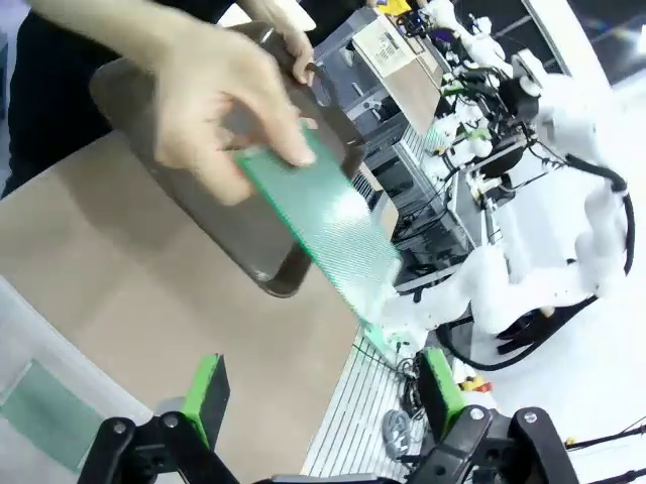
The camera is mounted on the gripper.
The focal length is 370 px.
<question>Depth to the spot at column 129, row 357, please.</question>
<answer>It's 16 in away.</answer>
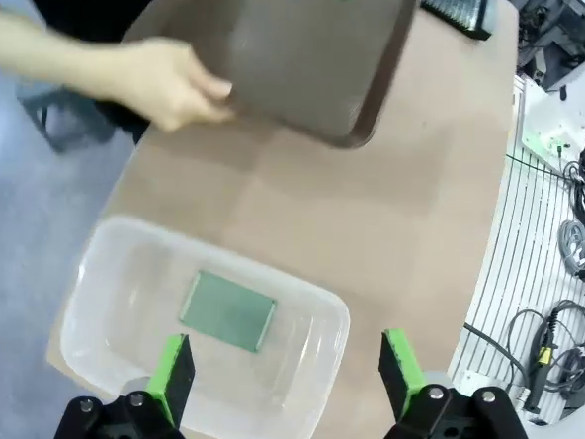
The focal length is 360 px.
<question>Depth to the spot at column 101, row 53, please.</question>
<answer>It's 12 in away.</answer>
